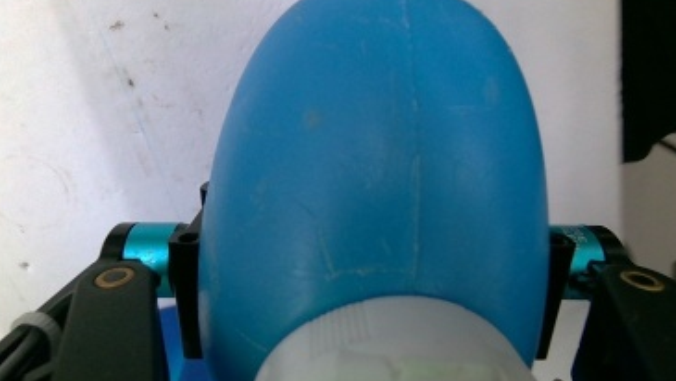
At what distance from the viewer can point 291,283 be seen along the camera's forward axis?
0.06 meters

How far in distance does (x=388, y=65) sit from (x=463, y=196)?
0.03 metres

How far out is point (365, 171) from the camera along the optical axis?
0.214 ft

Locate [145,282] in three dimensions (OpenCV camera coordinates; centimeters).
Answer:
(-3.5, 1.7, 7.1)

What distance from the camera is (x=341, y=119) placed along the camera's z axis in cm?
6.6

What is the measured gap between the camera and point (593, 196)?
11.39 inches

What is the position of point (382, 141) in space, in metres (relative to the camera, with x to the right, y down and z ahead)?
(0.007, -0.008, 0.066)

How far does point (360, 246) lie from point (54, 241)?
274 mm

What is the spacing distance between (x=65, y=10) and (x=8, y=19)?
0.03 meters

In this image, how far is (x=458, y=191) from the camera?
0.07 m

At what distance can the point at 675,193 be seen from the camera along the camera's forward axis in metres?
0.30

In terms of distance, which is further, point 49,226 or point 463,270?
point 49,226

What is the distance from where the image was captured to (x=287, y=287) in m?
0.06

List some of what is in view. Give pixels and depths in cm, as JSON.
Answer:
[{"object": "bottle", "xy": [378, 158], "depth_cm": 6.6}]

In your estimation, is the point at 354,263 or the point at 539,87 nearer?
the point at 354,263

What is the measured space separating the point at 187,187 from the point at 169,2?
111mm

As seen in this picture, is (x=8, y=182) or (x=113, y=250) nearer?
(x=113, y=250)

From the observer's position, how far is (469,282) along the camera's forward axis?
0.216 ft
